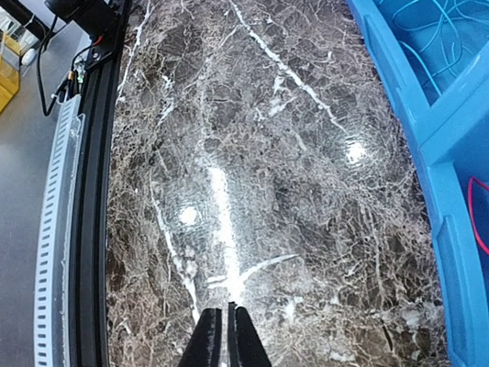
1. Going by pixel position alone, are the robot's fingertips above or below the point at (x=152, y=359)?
above
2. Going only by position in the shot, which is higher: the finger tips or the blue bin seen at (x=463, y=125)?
the blue bin seen at (x=463, y=125)
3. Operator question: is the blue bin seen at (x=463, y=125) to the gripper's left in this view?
no
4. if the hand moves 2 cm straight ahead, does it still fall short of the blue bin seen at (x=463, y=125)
yes
